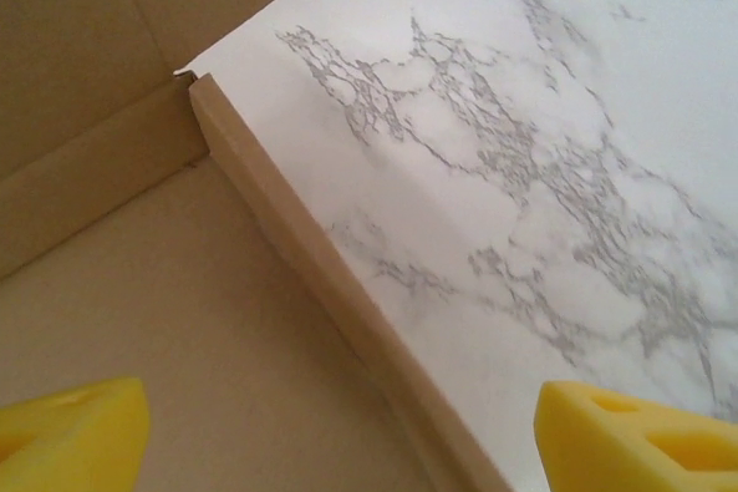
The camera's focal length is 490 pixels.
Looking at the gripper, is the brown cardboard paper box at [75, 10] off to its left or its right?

left

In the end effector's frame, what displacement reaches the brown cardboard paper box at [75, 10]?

Left: 5.4 centimetres, up: 6.8 centimetres and forward: 3.6 centimetres.

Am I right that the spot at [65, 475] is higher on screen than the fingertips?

No.

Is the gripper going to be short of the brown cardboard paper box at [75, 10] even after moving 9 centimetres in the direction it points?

No.

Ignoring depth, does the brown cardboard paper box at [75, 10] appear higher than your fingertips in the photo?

Yes.

